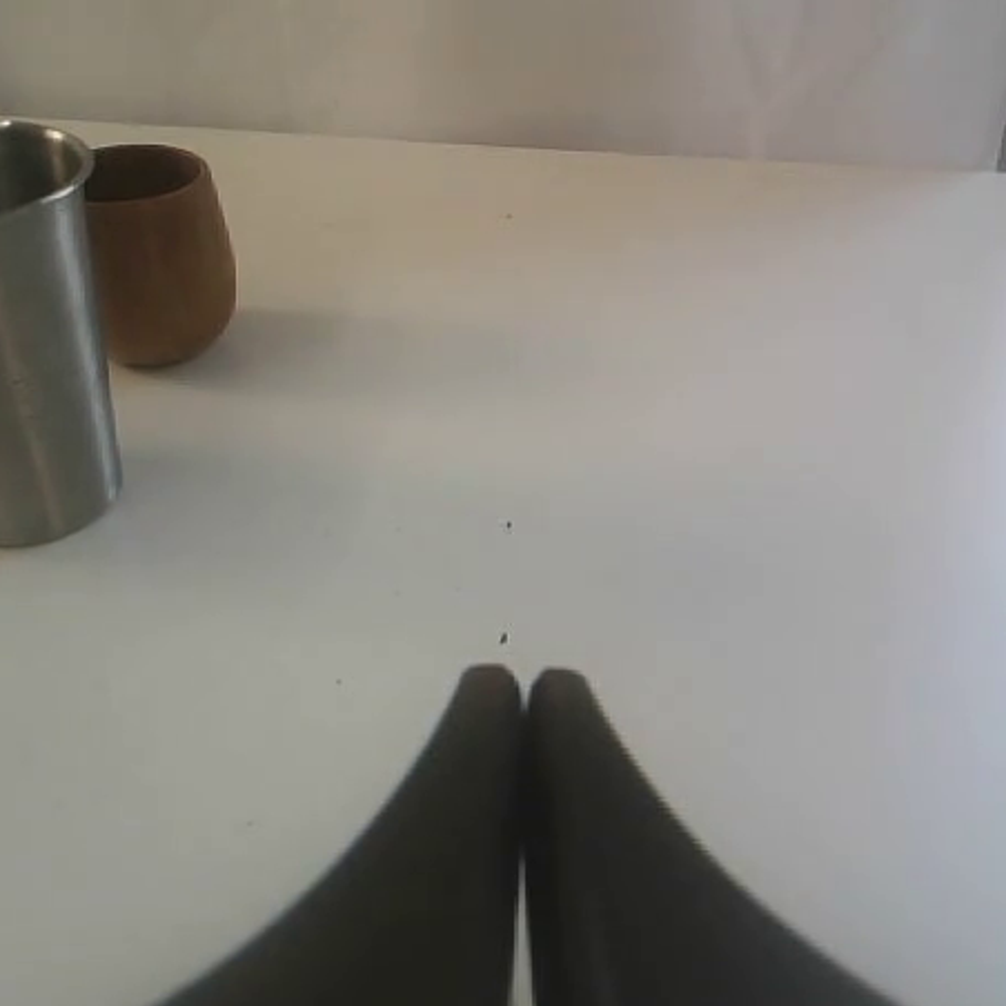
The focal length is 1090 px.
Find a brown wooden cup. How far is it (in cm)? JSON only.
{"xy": [165, 268], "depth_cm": 42.7}
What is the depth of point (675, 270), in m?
0.555
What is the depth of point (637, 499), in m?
0.395
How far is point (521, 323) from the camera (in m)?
0.504
